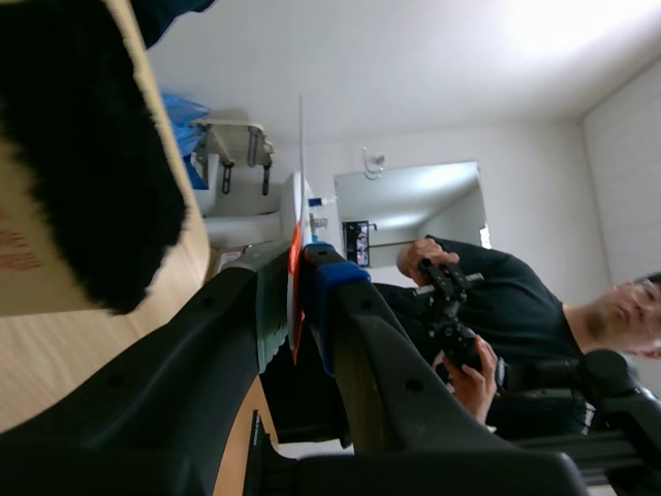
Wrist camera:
the spot at pixel (521, 146) distance from viewpoint (cm): 241.5
camera range to the spot at pixel (44, 151) (cm): 11.2
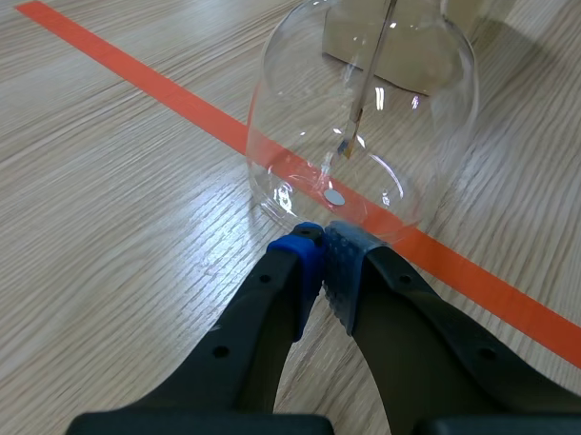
the spot at pixel (290, 194) distance from viewpoint (cm): 18.8
camera range to the spot at pixel (90, 170) (cm): 19.7
